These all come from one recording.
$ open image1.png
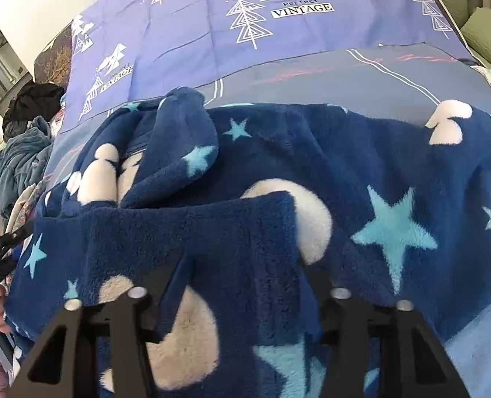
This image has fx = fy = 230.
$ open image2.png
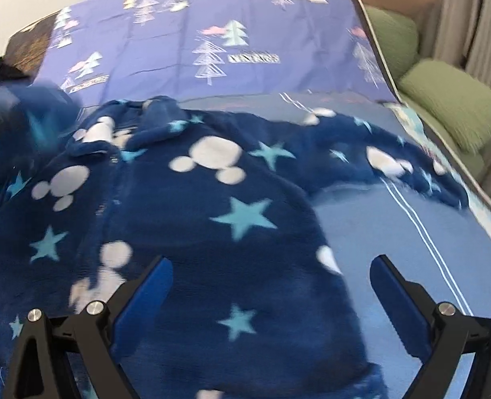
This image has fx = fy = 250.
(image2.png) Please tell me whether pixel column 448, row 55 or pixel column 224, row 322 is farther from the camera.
I think pixel column 448, row 55.

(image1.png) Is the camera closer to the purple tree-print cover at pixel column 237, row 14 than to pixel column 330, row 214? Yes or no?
no

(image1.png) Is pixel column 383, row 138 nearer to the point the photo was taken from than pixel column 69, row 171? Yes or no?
yes

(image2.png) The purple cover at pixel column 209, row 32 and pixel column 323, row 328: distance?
I get 0.903 m.

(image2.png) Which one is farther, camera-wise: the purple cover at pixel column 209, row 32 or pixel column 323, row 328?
The purple cover at pixel column 209, row 32 is further away.

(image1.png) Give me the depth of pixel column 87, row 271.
Close to 0.115 m.

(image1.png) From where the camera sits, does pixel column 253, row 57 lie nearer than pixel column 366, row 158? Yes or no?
no

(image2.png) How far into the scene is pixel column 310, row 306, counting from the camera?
The depth is 0.152 m.

